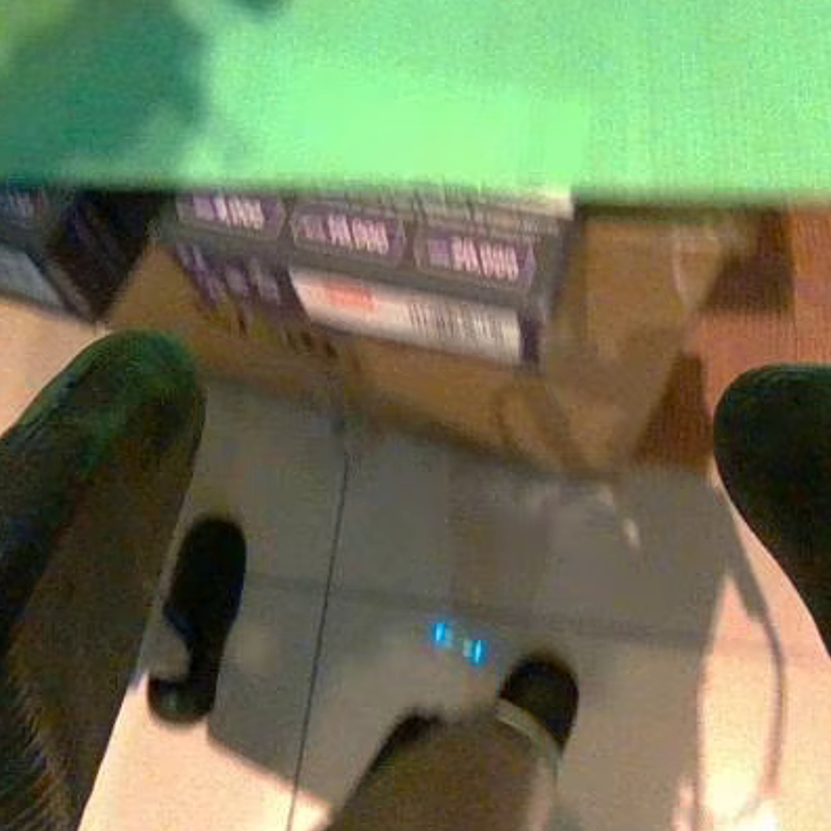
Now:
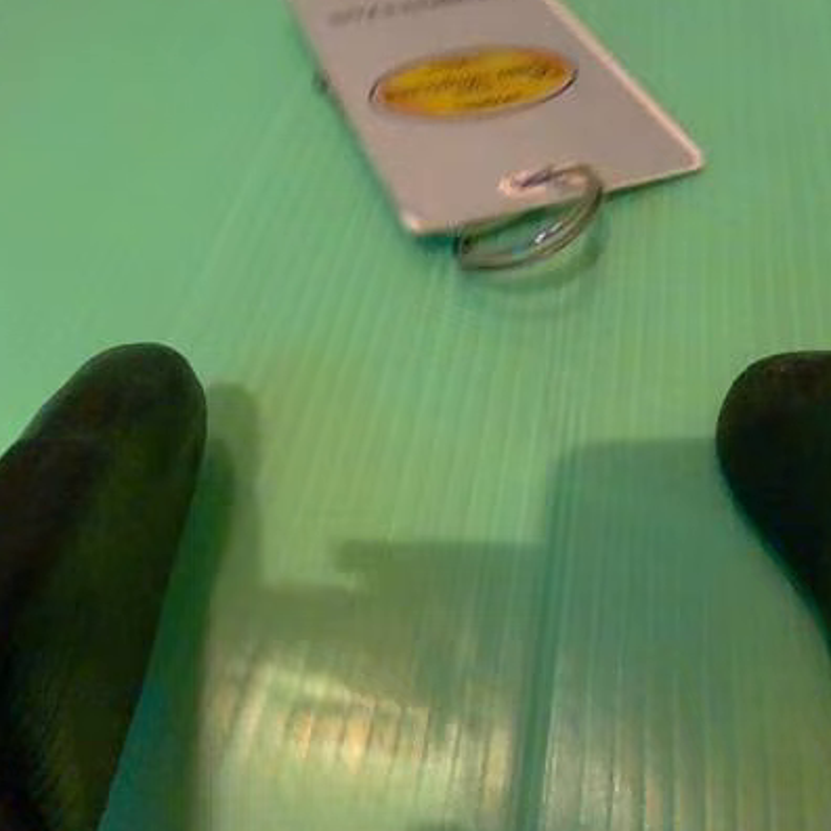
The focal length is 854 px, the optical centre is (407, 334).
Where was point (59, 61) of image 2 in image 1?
out of view
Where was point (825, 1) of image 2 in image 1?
out of view
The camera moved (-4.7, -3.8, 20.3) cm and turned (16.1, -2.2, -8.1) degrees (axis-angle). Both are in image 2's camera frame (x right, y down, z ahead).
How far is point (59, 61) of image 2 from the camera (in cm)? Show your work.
Same point in image 1: out of view, so can't triangulate
Estimated depth: about 17.3 cm
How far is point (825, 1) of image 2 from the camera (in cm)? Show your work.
Same point in image 1: out of view, so can't triangulate
Estimated depth: about 16.2 cm
